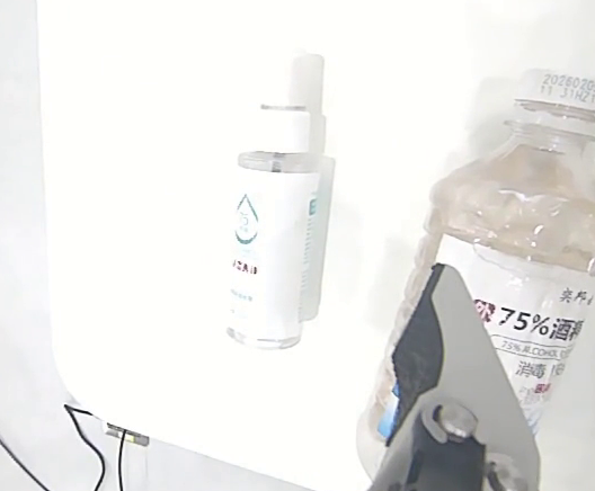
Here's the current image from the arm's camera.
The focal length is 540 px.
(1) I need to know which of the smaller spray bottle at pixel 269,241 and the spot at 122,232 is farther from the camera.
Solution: the spot at 122,232
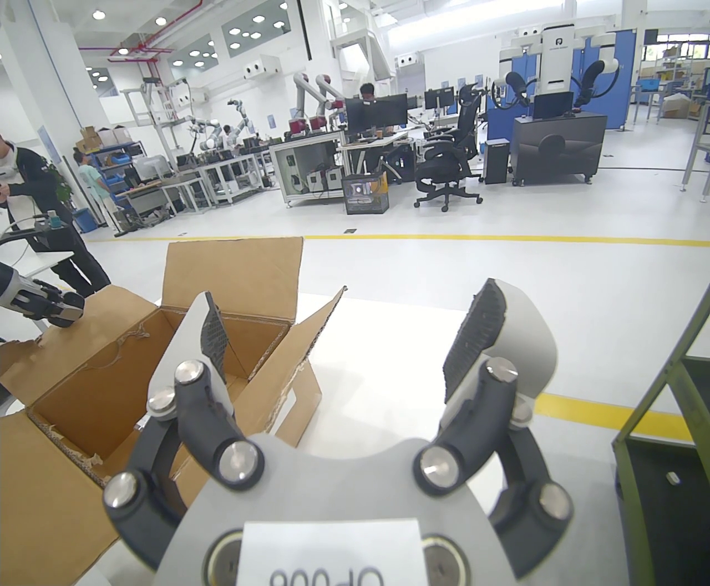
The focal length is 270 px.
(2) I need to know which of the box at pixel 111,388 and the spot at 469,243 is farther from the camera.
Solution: the spot at 469,243
